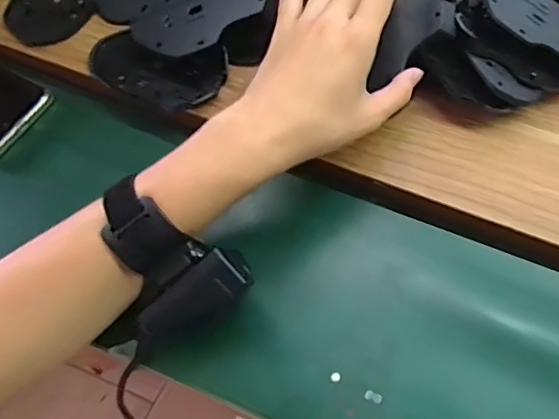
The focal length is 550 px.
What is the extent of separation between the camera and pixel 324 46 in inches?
13.82

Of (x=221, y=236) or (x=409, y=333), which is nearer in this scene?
(x=409, y=333)

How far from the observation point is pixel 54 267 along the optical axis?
1.167 ft

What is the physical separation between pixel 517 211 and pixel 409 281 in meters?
0.10

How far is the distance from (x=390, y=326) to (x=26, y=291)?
0.23 metres

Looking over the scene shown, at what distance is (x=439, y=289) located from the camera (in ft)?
1.29

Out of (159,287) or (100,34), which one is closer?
(159,287)

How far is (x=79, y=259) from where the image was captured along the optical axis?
357 millimetres

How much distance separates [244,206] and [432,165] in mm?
155

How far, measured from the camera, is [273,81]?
1.194ft

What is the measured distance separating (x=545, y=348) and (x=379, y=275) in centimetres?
12.8

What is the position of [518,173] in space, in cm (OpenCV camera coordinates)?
(18.3, -2.8, 39.1)

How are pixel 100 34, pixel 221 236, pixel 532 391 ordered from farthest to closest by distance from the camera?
pixel 100 34 → pixel 221 236 → pixel 532 391

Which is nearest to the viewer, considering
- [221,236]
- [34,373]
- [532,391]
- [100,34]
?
[532,391]

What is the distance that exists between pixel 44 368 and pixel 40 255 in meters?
0.08

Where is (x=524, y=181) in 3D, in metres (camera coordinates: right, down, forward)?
(0.185, -0.021, 0.387)

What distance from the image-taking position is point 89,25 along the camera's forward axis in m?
0.52

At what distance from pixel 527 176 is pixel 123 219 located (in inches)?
11.03

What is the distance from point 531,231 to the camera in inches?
14.54

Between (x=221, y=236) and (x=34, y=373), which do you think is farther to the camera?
(x=221, y=236)

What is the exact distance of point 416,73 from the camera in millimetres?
397

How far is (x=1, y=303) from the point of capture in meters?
0.36

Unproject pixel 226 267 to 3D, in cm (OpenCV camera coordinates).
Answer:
(-3.0, 3.5, 36.2)
